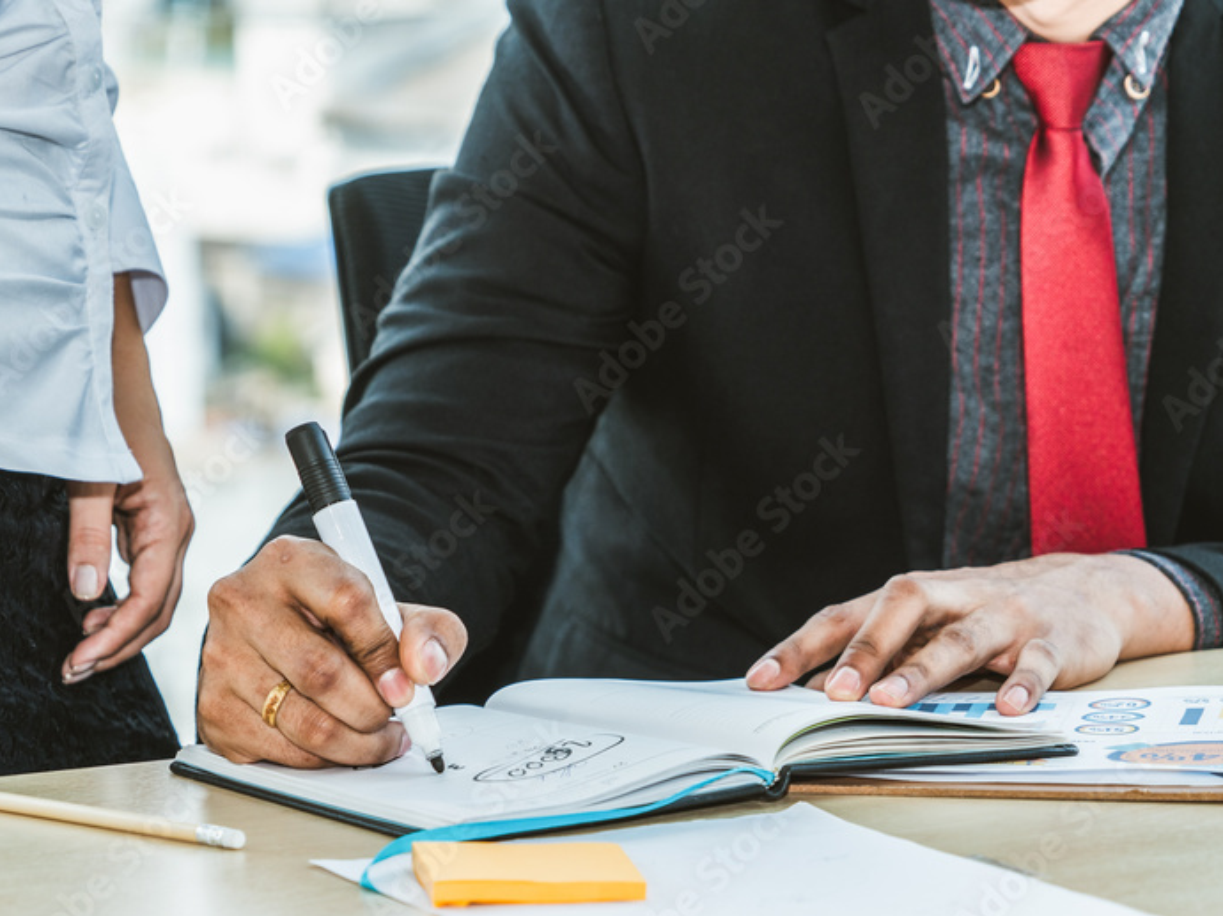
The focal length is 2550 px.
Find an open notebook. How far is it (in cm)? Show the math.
Pixel: (628, 752)
Edge pixels: (181, 773), (1060, 737)
Size in pixels = sqrt((1060 - 181)^2 + (773 - 737)^2) = 880 px
Physical size ≈ 32.5 cm
Depth = focal length * physical size / size in pixels = 2550 * 32.5 / 880 = 94.2 cm
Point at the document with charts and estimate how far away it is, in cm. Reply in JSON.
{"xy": [1172, 736], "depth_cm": 96.2}
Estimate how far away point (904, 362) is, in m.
1.340
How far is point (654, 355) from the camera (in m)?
1.418
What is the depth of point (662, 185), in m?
1.354
